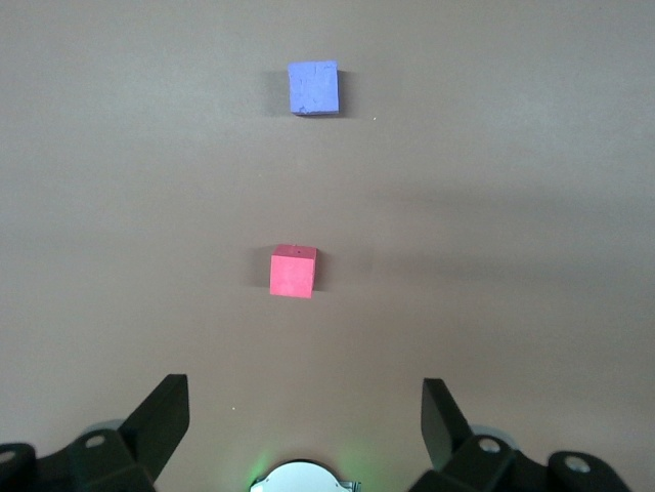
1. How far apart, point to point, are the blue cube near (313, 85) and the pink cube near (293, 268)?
Approx. 0.242 metres
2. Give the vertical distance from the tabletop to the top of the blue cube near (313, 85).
Approx. 0.058 metres
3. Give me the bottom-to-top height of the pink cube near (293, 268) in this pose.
Approx. 0.058 metres
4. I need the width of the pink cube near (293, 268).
Approx. 0.061 metres
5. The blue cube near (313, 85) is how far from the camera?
Approx. 0.496 metres
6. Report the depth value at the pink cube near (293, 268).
Approx. 0.559 metres
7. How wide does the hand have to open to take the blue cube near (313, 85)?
Approx. 0.059 metres
